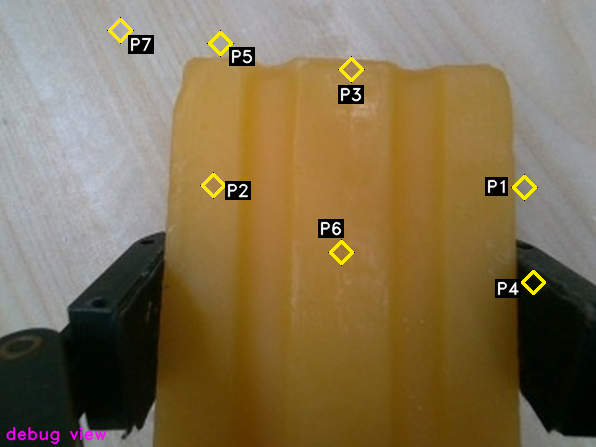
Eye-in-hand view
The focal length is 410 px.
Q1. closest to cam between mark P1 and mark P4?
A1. Mark P4.

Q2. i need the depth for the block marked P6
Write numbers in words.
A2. Eight centimetres.

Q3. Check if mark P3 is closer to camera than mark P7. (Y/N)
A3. Y.

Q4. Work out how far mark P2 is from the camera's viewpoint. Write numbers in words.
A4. Eight centimetres.

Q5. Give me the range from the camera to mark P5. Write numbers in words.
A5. Twelve centimetres.

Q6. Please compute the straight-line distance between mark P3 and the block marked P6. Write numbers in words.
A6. Four centimetres.

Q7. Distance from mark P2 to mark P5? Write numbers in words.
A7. Six centimetres.

